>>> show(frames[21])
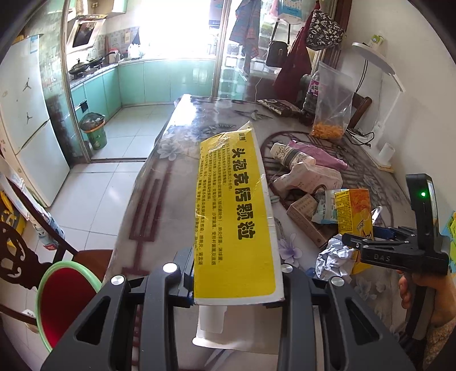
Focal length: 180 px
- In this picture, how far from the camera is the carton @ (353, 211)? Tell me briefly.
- Looks like 20.7cm.
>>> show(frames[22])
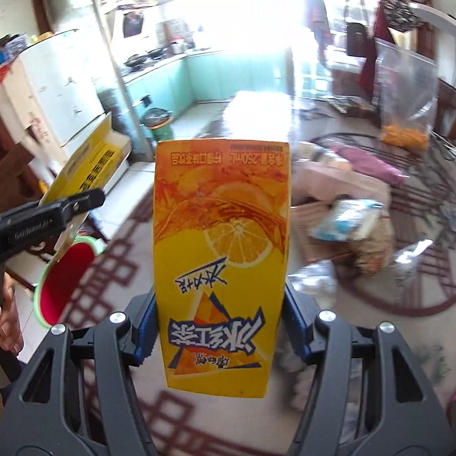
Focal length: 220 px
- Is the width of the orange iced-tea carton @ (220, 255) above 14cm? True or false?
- False
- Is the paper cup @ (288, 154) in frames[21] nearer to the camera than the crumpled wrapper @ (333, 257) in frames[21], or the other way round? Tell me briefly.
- It looks like the crumpled wrapper is nearer.
